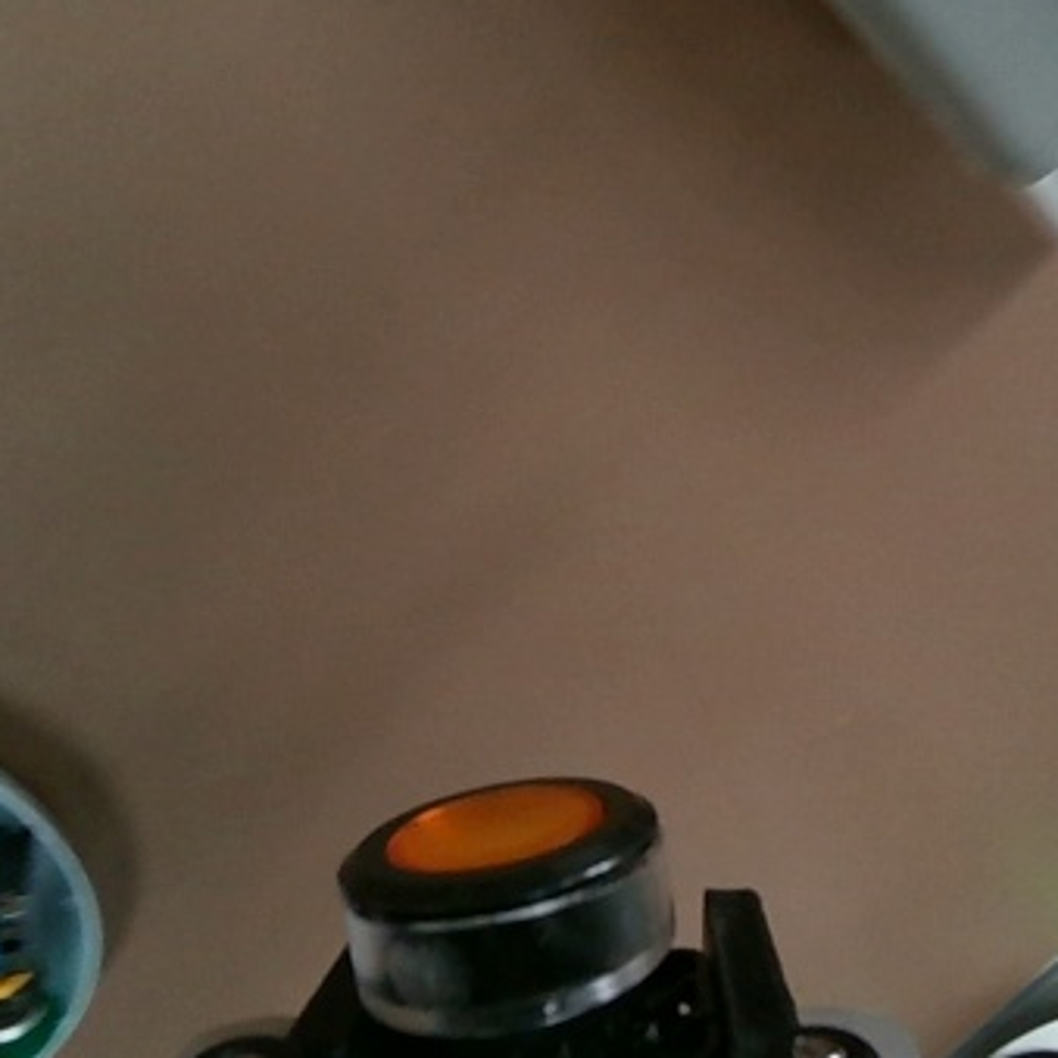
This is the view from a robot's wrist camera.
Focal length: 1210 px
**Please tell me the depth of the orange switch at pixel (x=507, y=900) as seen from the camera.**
approximately 12.1 cm

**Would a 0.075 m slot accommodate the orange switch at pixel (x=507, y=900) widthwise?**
yep

